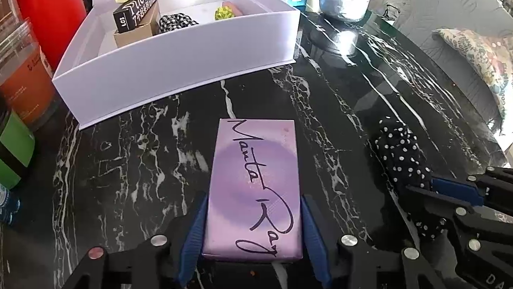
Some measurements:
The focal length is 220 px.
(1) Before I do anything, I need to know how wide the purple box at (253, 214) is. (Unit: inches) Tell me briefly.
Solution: Width-wise, the purple box at (253, 214) comes in at 1.9 inches.
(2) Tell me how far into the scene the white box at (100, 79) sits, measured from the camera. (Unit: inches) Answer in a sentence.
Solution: The range from the camera to the white box at (100, 79) is 5.5 inches.
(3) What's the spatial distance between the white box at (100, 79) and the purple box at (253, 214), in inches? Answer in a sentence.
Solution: The purple box at (253, 214) lies at a distance from the white box at (100, 79) of about 5.9 inches.
